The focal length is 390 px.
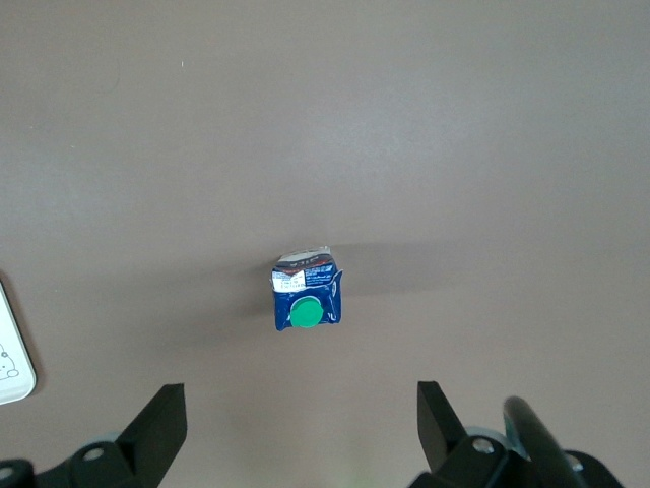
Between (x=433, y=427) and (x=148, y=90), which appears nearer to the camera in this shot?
(x=433, y=427)

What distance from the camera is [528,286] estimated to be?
614 mm

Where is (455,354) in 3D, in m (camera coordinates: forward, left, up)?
(0.630, -0.206, -0.175)

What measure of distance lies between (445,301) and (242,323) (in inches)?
12.65

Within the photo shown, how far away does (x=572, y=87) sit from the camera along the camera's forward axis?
570 mm

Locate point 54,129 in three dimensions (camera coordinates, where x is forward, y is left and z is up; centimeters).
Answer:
(57.2, 40.2, 17.0)

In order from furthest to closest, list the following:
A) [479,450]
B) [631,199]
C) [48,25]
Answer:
[631,199]
[48,25]
[479,450]

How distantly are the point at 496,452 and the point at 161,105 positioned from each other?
0.605 meters

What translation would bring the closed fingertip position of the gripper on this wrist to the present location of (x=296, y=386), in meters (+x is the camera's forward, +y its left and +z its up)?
(0.472, 0.040, -0.169)

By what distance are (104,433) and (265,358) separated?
302mm

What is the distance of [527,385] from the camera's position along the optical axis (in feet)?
2.098

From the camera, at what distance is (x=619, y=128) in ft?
1.899

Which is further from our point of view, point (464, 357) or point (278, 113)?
point (464, 357)

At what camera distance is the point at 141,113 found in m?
0.570

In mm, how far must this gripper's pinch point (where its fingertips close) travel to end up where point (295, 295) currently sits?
244

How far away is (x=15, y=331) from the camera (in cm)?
61.1

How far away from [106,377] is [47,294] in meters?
0.161

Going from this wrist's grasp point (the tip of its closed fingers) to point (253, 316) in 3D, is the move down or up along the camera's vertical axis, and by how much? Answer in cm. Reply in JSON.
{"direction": "down", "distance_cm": 5.2}

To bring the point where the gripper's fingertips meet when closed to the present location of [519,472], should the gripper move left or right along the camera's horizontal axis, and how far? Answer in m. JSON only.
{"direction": "right", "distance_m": 0.060}

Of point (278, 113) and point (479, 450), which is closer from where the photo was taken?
point (479, 450)

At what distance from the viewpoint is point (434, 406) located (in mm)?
129

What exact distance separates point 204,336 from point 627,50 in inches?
29.91

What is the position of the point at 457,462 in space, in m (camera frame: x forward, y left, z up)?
(0.104, -0.035, -0.058)

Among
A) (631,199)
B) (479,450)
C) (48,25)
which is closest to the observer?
(479,450)

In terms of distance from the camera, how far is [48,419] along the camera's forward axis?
641mm

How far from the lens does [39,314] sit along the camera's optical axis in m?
0.614

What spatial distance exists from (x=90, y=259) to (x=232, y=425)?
347mm
